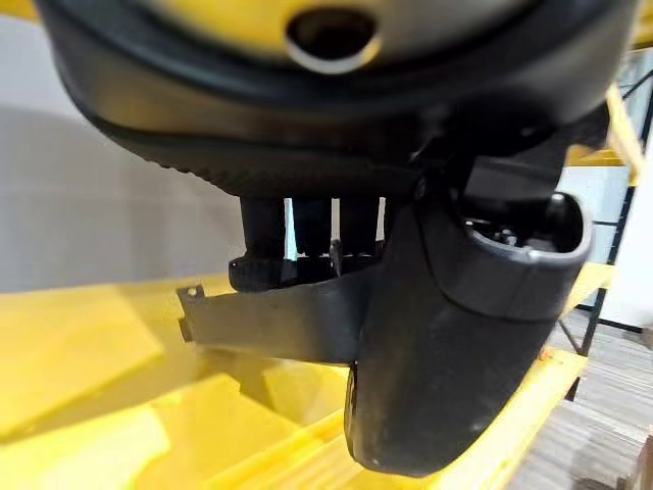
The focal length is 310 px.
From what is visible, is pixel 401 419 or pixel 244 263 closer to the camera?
pixel 401 419

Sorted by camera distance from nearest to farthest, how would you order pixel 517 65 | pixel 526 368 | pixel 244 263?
pixel 517 65, pixel 526 368, pixel 244 263

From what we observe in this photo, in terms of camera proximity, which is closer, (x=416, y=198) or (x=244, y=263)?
(x=416, y=198)

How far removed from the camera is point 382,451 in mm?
86

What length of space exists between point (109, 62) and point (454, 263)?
6.9cm

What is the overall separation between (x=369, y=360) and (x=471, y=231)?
1.66 inches

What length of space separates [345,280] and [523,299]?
4.3 centimetres

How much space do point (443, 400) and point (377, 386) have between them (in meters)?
0.02

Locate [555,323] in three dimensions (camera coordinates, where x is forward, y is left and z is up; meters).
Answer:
(0.067, -0.046, -0.014)

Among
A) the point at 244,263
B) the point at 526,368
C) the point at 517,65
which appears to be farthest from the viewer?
the point at 244,263

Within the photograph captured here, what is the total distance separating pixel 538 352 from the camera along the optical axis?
0.07m

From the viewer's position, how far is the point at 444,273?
0.06 metres

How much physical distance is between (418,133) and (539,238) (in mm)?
32

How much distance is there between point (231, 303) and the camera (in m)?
0.11

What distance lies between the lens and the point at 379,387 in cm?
8.0

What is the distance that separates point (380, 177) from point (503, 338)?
4.4 centimetres

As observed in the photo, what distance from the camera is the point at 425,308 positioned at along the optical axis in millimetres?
67

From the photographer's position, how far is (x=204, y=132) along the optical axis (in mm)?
62

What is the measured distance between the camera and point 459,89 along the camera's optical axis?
5.2 cm

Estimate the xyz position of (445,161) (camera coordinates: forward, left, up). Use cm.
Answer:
(6.6, -2.2, 2.1)

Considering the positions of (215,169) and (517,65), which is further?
(215,169)

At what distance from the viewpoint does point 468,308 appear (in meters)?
0.06

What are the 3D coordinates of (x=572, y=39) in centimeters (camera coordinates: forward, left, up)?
(4.6, -3.5, 3.3)
